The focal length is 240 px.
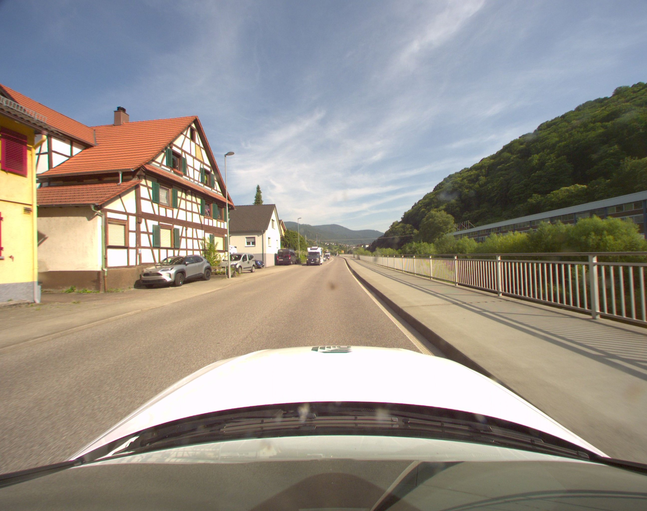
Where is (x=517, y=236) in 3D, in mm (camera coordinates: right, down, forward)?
(33416, -3006, 42775)

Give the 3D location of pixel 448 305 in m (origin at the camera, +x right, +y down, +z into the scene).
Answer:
(3.02, 1.27, 6.09)

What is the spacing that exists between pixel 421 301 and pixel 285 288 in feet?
21.6

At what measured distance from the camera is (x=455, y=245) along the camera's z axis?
67.1m

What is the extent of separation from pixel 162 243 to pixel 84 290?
14.2 ft

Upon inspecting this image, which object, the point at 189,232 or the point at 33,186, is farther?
the point at 189,232

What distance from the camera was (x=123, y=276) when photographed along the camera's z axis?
11575 millimetres

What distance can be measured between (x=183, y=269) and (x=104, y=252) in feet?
10.3

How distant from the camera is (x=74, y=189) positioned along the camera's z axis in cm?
1214

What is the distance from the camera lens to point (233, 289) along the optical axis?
1136cm

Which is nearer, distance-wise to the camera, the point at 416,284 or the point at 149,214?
the point at 416,284

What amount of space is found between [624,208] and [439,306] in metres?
66.8

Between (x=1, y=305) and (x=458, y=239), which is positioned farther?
(x=458, y=239)

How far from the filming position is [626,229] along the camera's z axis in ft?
101

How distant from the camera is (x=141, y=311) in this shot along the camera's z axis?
6.78m

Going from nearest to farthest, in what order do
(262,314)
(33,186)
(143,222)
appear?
1. (262,314)
2. (33,186)
3. (143,222)

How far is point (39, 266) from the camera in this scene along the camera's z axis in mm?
7813

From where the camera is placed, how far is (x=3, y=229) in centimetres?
707

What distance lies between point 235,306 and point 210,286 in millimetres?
5597

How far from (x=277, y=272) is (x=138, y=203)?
1158 cm

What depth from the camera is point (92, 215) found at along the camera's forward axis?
10.6m

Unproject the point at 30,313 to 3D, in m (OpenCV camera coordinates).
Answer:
(-8.00, 1.57, 6.52)

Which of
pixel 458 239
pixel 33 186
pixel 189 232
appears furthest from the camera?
pixel 458 239
